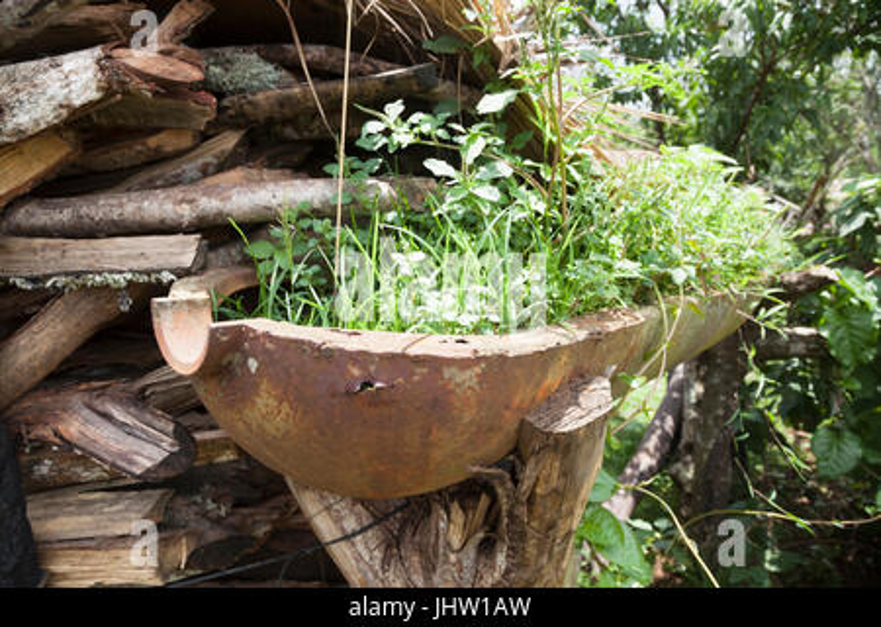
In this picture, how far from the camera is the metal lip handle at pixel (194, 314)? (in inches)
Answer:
28.8
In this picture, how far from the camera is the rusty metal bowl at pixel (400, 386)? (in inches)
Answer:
26.4
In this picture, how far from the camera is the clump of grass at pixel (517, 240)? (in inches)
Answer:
39.4
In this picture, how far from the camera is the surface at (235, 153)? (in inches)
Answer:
44.2
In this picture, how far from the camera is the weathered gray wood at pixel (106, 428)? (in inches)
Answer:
37.4
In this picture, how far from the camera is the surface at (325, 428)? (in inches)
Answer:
27.2
